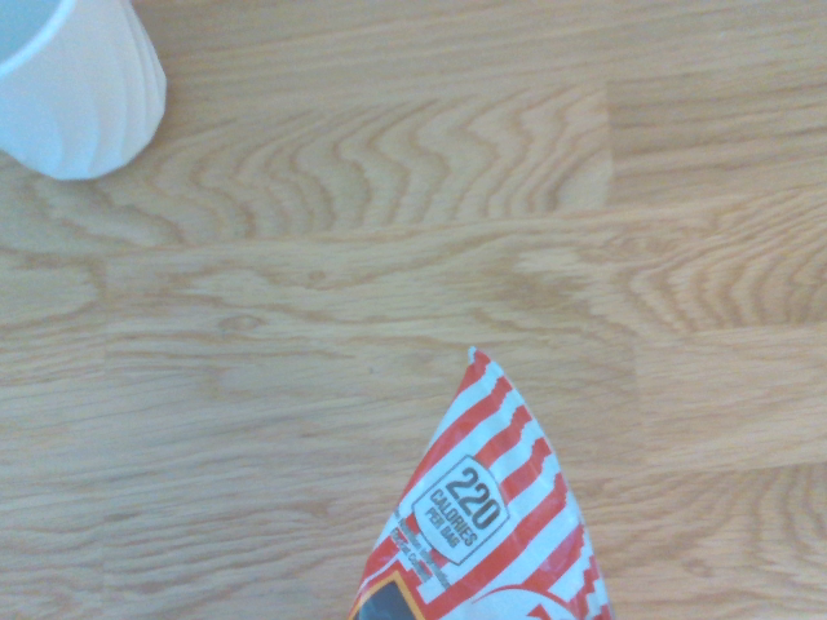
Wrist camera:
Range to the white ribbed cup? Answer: roughly 26 cm
